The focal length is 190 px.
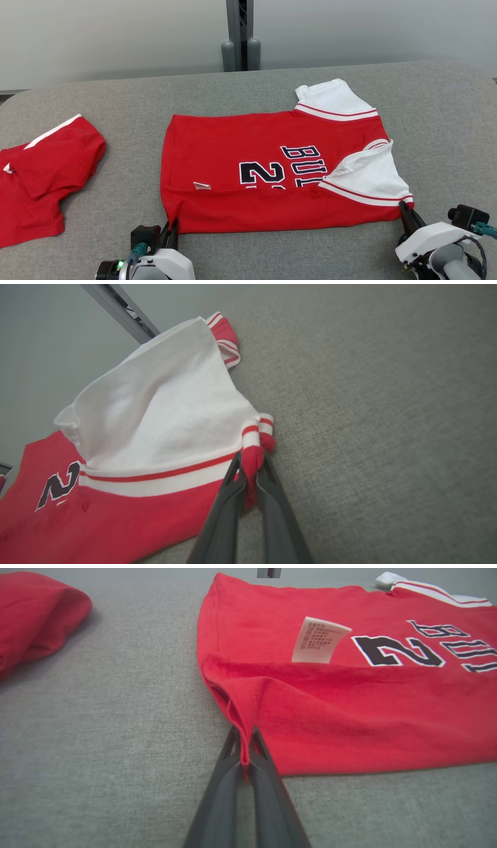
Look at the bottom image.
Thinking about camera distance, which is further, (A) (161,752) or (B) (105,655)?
(B) (105,655)

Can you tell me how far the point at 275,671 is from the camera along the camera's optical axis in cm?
13.1

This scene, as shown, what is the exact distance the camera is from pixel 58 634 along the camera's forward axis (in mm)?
152

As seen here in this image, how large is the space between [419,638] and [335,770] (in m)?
0.18

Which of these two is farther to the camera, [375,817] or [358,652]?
[358,652]

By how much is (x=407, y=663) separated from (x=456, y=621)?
13.4cm

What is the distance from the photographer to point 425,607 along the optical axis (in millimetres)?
220

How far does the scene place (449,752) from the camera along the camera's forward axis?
11.2cm

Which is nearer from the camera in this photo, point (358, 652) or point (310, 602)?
point (358, 652)

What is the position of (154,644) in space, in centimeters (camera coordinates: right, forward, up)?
(-8.0, 16.3, 6.2)

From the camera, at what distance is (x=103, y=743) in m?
0.11

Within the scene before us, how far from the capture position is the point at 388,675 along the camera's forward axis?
0.14 metres

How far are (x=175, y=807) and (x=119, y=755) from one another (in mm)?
45

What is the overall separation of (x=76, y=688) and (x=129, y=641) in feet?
0.20

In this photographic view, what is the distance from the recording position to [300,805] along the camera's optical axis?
0.330 ft

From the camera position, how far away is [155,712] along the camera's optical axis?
12.4cm

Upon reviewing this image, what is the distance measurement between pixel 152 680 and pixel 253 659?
7.7cm

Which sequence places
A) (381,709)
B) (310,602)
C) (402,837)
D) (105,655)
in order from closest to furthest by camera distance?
(402,837)
(381,709)
(105,655)
(310,602)

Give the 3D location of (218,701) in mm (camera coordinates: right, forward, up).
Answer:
(-17, 112, 8)

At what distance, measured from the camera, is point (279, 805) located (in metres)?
0.06

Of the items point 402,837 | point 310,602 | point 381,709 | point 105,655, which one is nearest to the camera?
point 402,837

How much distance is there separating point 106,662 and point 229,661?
0.332ft

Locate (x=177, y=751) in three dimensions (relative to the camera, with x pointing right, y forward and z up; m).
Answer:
(-0.041, 0.111, -0.020)
